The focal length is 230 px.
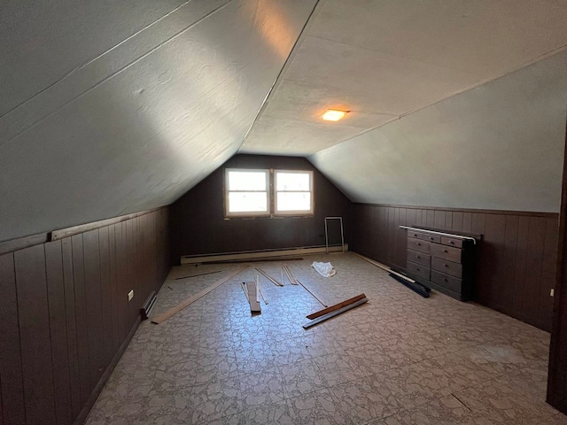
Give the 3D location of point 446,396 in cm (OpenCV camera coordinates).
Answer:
(113, 128, 161)

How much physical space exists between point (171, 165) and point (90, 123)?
1.27 m

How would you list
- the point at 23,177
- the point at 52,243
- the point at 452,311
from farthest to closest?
the point at 452,311 → the point at 52,243 → the point at 23,177

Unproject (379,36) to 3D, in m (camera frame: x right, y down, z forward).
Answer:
(0.54, -0.99, 1.30)

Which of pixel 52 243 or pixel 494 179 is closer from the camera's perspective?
pixel 52 243

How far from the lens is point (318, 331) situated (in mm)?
2389

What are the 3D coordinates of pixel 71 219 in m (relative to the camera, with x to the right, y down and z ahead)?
(-1.20, 0.04, 1.31)

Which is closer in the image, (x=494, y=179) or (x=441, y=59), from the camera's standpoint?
(x=441, y=59)

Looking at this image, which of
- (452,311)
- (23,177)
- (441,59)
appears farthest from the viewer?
(452,311)

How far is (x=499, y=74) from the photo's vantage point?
1643mm

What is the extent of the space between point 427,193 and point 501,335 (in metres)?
1.91

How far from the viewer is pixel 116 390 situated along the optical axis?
1.66m

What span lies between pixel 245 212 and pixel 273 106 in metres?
3.05

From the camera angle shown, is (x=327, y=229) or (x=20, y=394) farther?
(x=327, y=229)

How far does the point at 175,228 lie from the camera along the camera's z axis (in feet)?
15.4

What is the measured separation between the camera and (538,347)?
211 cm

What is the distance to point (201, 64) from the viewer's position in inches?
39.9

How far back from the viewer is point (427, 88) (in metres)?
1.88

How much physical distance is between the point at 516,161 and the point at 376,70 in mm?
1668

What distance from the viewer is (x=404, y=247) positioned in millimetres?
4223

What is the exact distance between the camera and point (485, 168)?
2451mm

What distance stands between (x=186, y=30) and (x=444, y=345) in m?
2.92

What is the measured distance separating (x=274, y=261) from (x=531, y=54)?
4405 millimetres
